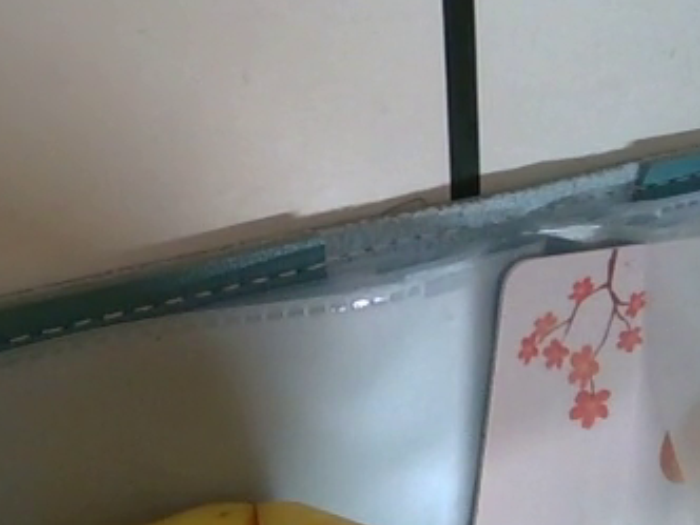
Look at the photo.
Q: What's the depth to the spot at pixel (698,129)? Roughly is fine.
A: about 11 centimetres
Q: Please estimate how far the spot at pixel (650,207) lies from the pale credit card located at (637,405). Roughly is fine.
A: about 3 centimetres
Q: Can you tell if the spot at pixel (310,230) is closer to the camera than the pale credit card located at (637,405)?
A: yes
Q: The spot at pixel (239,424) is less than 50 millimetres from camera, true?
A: no
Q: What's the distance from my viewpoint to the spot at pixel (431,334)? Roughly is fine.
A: about 10 centimetres
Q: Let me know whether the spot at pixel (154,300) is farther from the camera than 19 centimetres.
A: no
